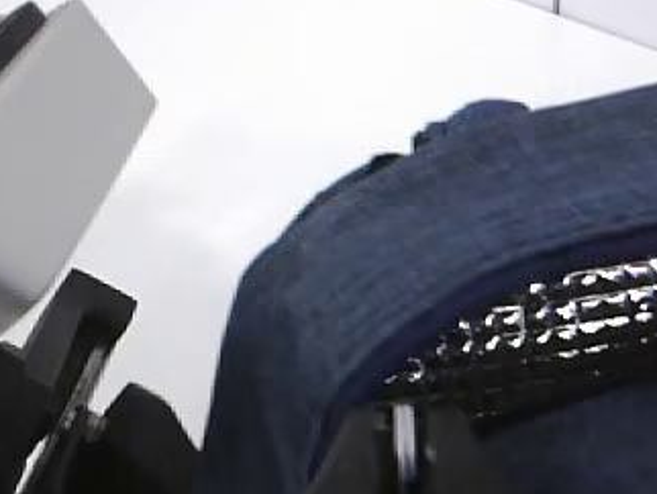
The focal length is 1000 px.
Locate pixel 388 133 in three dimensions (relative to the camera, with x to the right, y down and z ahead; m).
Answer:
(0.034, -0.064, 0.566)

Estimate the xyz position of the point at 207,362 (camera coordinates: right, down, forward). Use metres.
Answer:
(-0.051, 0.049, 0.431)

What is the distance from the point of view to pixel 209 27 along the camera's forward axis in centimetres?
68.6

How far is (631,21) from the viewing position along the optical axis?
616 millimetres

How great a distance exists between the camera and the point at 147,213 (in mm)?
521

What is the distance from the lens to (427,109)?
0.581 metres

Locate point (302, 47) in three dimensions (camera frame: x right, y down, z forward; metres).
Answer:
(-0.016, -0.127, 0.648)

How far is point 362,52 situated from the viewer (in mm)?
637

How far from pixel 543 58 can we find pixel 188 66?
223 millimetres

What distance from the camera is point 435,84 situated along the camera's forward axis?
60.0 cm

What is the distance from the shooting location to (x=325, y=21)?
0.672m

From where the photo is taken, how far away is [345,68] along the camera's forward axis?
2.043ft

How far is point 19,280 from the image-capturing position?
0.168m
